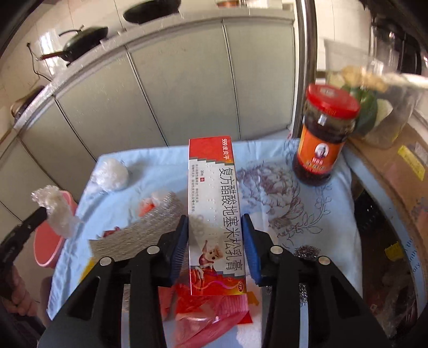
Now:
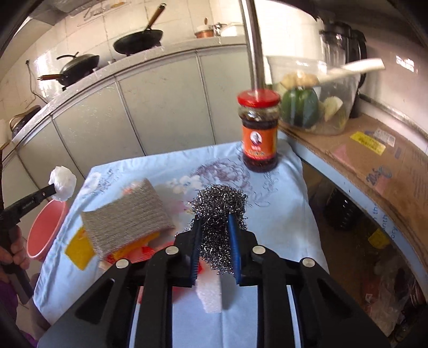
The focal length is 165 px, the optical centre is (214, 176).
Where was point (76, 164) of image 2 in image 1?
[85, 146]
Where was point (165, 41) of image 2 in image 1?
[183, 9]
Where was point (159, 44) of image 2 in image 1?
[177, 12]
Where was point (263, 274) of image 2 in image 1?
on the gripper
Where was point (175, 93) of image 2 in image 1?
[197, 65]
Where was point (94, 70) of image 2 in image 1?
[101, 41]
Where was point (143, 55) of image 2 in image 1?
[159, 22]
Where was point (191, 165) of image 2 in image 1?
hidden
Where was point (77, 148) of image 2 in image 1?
[84, 128]
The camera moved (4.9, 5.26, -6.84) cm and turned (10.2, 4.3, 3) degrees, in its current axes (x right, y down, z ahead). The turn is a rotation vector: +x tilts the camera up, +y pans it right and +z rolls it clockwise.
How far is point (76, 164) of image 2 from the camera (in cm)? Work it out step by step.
Same point in image 1: (85, 146)
Lens distortion: too large to triangulate
Estimated depth ≈ 66.1 cm
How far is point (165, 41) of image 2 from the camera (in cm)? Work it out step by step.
Same point in image 1: (183, 9)
Lens distortion: too large to triangulate
Estimated depth ≈ 91.0 cm
